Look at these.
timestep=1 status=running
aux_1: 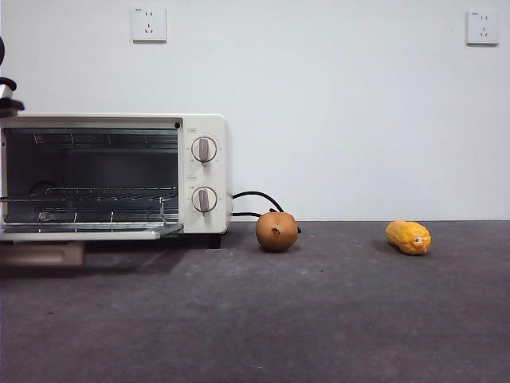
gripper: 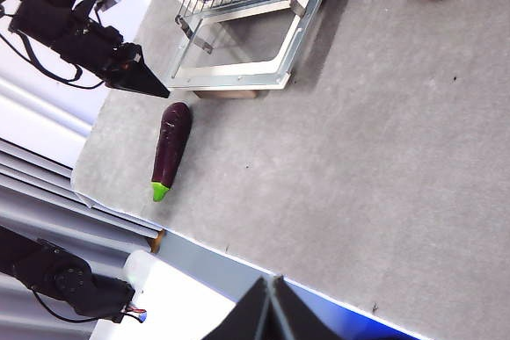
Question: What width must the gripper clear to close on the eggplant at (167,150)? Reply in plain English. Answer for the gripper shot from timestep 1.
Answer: Roughly 43 millimeters.

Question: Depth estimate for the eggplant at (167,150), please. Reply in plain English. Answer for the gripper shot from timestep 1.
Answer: Around 640 millimeters.

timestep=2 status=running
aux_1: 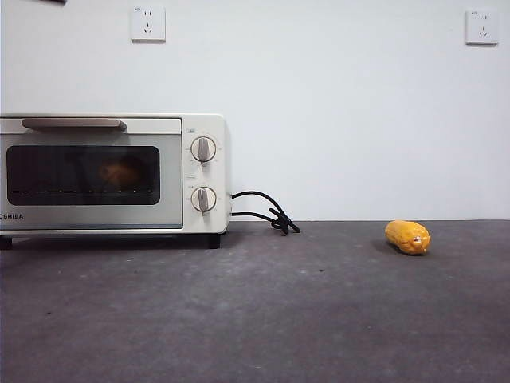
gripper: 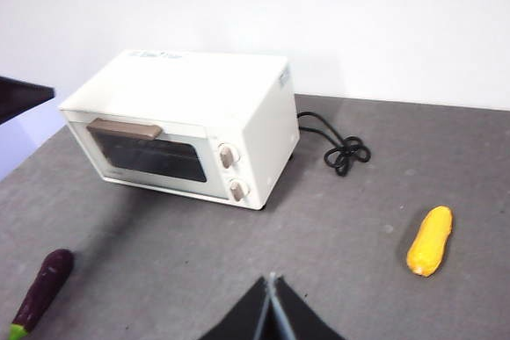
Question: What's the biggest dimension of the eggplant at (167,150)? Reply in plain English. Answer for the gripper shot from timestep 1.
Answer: Maybe 162 millimeters.

